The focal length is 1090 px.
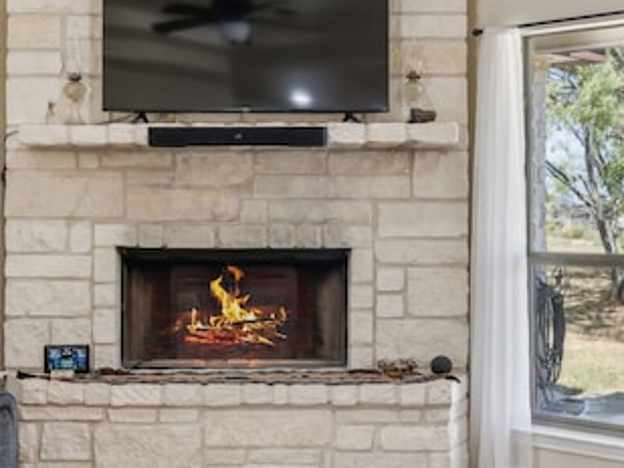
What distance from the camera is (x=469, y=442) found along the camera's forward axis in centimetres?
513

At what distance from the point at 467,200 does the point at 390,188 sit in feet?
1.18

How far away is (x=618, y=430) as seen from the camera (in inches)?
191

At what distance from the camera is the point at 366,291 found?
5023 millimetres

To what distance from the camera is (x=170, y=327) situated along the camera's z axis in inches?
200

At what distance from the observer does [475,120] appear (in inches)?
200

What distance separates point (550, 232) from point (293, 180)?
1.19 meters

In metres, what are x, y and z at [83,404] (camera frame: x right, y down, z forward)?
(-0.98, 0.73, 4.67)

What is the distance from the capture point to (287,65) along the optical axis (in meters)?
4.85

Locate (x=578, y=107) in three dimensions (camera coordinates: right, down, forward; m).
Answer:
(1.18, -0.56, 4.95)

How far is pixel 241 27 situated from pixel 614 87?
1.66 meters

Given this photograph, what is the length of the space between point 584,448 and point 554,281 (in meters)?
0.75

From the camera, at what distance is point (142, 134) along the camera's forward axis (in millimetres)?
4614

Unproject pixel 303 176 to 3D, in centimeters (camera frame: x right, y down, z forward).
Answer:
(-4, -26, 500)

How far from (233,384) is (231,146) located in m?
1.03

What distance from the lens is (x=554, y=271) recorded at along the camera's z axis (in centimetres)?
505

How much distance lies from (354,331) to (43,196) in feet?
5.09

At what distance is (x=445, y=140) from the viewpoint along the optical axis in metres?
4.79
